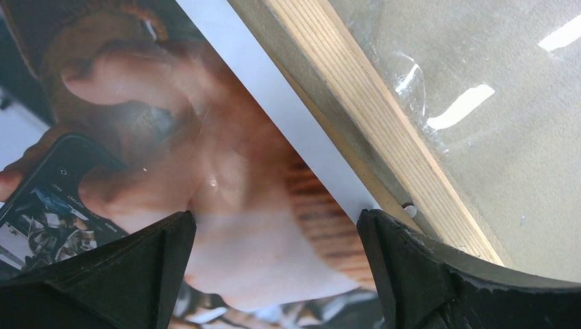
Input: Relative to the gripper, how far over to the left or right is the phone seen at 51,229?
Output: 12.4 cm to the left
